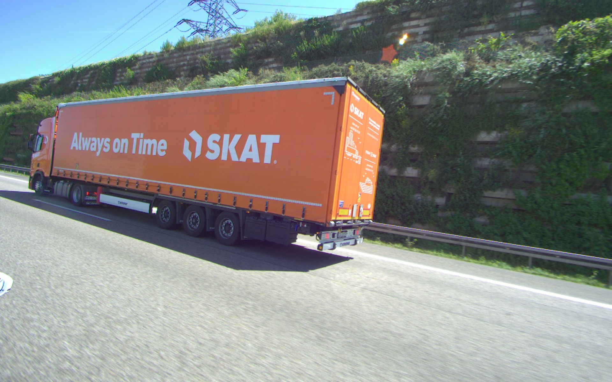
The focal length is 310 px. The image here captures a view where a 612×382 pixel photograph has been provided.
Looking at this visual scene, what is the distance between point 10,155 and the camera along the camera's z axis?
44.2 metres

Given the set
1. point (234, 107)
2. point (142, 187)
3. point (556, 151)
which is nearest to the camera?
point (234, 107)

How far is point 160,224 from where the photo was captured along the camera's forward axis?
10.4m

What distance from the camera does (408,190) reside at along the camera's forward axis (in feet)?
50.3

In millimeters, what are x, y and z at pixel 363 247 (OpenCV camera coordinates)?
(1220, 1002, 6814)

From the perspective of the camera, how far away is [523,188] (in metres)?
13.2

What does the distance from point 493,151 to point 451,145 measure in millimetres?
1992

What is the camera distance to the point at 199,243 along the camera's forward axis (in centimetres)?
815

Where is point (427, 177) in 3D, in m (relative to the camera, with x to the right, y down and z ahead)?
(5.86, -1.05, 15.35)

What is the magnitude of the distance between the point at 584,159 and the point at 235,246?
13480 millimetres

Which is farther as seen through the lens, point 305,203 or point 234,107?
point 234,107

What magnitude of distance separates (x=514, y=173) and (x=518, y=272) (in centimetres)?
581

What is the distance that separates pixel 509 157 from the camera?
1346 cm

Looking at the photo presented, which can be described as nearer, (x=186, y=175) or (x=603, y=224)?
(x=186, y=175)

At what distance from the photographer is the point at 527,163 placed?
13185 mm

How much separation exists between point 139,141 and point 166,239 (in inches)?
164

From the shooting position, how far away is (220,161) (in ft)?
27.3

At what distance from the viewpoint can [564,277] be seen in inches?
383

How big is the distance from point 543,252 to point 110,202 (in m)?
15.1

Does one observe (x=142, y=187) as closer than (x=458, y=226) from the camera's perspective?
Yes

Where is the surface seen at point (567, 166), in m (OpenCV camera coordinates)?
(10.27, -1.25, 12.43)

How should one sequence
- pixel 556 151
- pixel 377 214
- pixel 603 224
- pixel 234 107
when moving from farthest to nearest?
pixel 556 151
pixel 603 224
pixel 234 107
pixel 377 214

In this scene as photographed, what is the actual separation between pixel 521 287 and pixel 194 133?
9.47 meters
